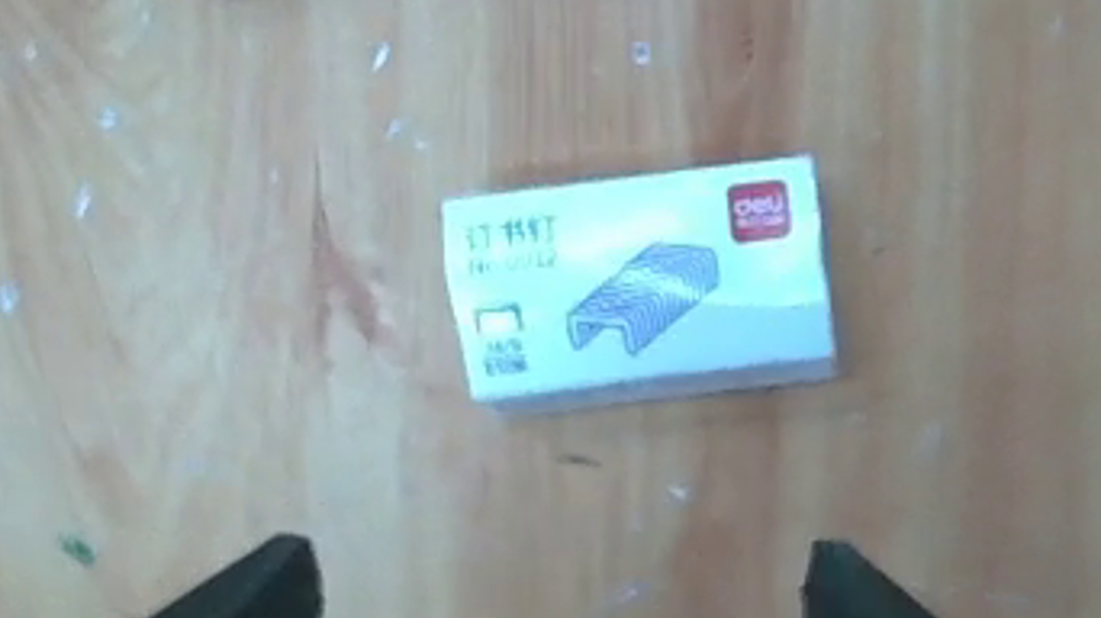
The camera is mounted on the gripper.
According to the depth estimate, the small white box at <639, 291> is 19.7cm from the camera.
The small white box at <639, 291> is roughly 3.2cm across.
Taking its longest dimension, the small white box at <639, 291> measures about 5.2cm.
